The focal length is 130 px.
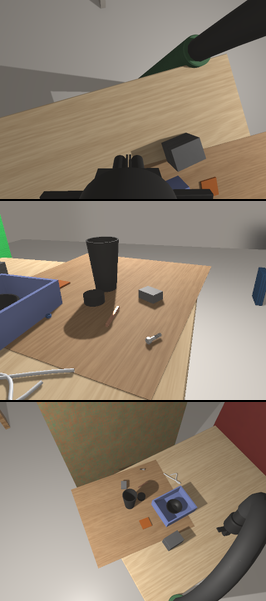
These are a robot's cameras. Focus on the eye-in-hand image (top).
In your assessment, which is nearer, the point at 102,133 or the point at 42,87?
the point at 102,133

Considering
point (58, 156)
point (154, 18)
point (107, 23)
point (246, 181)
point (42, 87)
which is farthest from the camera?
point (154, 18)

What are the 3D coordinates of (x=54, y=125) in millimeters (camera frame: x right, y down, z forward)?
(-185, 62, 318)

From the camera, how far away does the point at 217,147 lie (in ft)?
1.31

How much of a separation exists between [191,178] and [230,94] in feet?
0.90

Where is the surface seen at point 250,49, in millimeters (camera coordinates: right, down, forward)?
(1348, -580, 1545)

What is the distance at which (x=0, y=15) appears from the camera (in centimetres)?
108.8

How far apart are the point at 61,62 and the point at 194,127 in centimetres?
117.7

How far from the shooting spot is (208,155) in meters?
0.39

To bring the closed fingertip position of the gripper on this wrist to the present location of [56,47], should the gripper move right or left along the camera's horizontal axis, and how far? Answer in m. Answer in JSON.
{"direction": "left", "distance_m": 0.653}

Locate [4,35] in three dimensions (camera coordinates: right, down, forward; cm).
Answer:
(-103.7, -51.7, 108.8)

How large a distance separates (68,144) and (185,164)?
0.28 m

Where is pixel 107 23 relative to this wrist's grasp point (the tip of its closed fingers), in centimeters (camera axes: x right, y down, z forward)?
(-23.3, -77.8, 109.8)

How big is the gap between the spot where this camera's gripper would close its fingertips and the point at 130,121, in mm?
204

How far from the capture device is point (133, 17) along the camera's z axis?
129.6 cm

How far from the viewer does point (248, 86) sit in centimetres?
152.2

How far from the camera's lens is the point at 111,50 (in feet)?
4.09

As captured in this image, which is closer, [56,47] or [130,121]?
[130,121]

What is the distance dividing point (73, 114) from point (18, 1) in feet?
4.61

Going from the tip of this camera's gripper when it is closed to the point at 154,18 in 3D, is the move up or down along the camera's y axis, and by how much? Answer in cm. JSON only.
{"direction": "up", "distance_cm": 87.5}

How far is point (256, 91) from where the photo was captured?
60.75 inches

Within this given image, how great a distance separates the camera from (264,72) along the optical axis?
1571mm

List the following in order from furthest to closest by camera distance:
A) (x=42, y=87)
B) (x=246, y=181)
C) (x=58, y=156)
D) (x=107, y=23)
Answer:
(x=107, y=23) → (x=42, y=87) → (x=246, y=181) → (x=58, y=156)

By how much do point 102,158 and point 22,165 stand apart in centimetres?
17.7

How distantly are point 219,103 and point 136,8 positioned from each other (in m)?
1.29

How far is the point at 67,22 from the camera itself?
1.18 metres

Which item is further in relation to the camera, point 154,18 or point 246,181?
point 154,18
